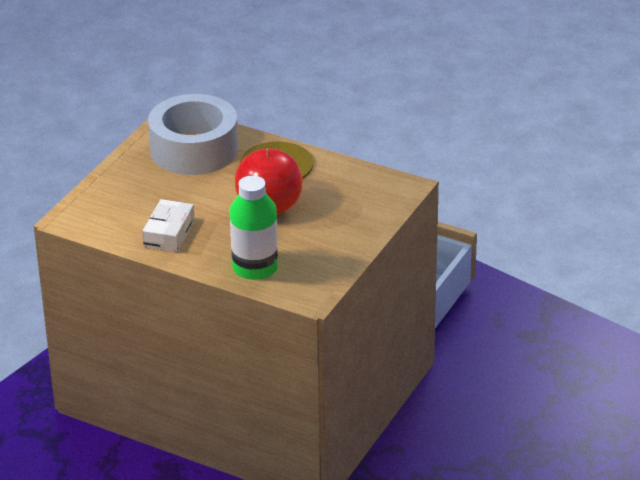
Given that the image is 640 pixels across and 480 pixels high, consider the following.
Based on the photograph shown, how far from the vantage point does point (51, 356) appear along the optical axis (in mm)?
2649

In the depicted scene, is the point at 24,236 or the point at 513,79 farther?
the point at 513,79

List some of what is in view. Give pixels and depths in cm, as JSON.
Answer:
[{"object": "bottle", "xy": [253, 231], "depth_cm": 239.8}, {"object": "box", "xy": [168, 226], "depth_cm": 248.2}]

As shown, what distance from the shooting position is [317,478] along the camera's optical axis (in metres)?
2.528

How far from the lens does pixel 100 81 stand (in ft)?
16.497

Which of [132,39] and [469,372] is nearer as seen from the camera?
[469,372]

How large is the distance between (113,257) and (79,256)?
0.052m

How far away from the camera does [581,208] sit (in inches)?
180.75

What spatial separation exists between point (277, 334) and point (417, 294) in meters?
0.276

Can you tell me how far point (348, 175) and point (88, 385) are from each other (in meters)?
0.419

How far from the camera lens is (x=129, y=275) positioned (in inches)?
98.03

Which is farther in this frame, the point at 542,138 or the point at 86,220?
the point at 542,138

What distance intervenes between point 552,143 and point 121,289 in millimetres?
2424

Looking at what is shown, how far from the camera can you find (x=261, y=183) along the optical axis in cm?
239.0

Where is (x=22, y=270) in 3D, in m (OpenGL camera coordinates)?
(-0.627, -0.064, -4.440)

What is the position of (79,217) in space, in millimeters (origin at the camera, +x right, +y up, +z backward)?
(-290, 27, -2543)

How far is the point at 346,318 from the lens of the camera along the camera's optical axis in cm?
244.1

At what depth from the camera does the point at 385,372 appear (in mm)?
2610
